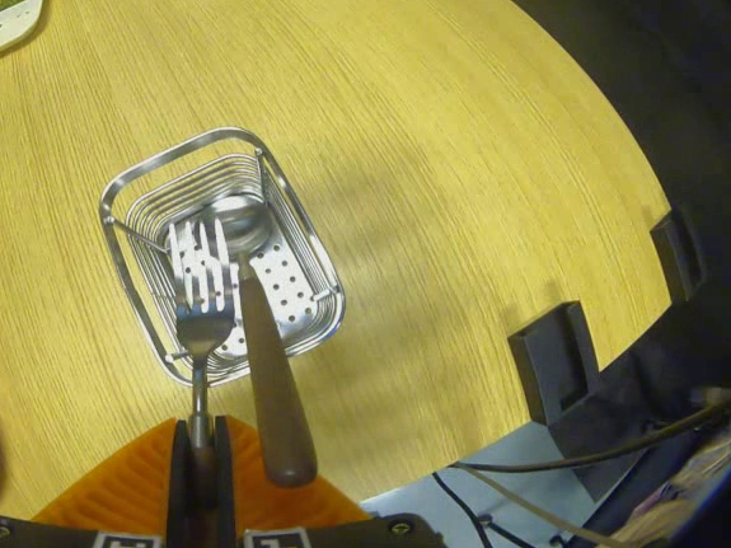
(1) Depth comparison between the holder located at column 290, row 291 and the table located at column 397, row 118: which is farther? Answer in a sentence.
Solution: From the camera's viewpoint, the farther of the holder located at column 290, row 291 and the table located at column 397, row 118 is the table.
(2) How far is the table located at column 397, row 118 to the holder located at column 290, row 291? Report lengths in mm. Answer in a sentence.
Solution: The straight-line distance between the table located at column 397, row 118 and the holder located at column 290, row 291 is 162 mm.
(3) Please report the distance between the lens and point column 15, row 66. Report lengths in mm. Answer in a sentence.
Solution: Point column 15, row 66 is at a depth of 239 mm.
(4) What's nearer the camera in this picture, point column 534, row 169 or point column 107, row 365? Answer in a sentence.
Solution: Of point column 534, row 169 and point column 107, row 365, the camera is closer to point column 107, row 365.
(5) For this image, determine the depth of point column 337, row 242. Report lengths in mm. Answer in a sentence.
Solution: In camera coordinates, point column 337, row 242 has a depth of 263 mm.
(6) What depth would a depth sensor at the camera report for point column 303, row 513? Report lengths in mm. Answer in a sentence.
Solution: Seen from the camera, point column 303, row 513 lies at a depth of 85 mm.
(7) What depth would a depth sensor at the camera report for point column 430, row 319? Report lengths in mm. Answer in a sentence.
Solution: In this image, the depth of point column 430, row 319 is roughly 266 mm.
